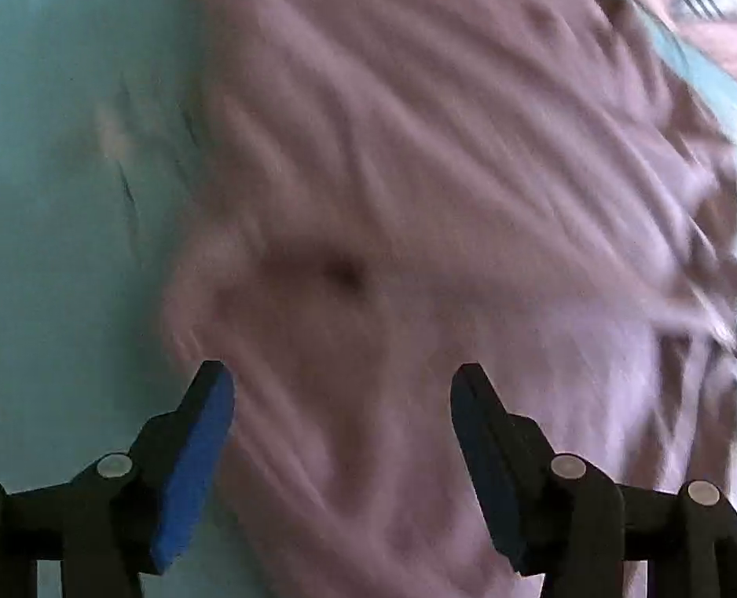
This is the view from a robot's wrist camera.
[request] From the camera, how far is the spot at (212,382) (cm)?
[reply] 10.0 cm.
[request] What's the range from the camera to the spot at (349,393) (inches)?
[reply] The spot at (349,393) sits about 7.6 in away.
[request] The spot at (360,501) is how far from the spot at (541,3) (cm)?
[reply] approx 33.9 cm
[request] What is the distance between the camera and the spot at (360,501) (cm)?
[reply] 18.7 cm or so.
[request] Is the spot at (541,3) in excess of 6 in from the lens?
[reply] yep
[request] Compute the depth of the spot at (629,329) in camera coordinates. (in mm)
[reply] Somewhere near 283 mm.
